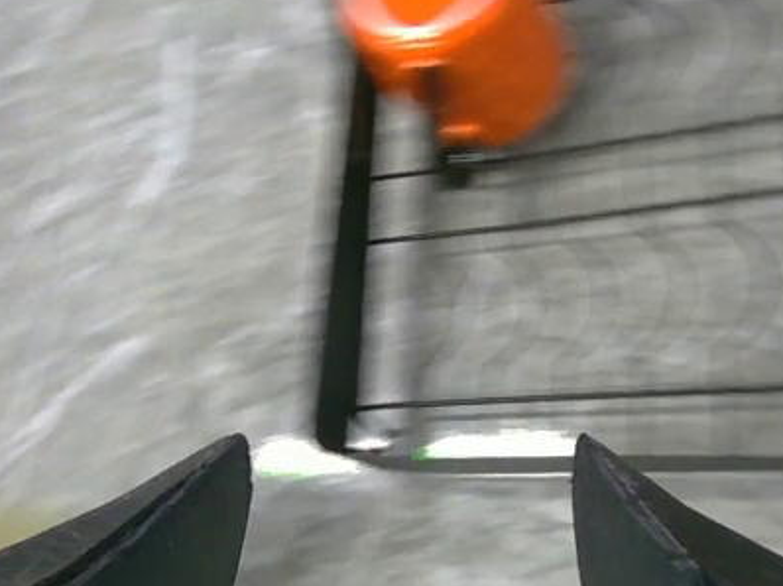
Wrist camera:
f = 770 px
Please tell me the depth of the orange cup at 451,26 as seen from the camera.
324 mm
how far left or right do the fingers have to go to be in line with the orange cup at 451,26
right: 10 mm
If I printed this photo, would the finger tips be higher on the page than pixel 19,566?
yes
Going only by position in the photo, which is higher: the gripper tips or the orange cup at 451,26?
the orange cup at 451,26
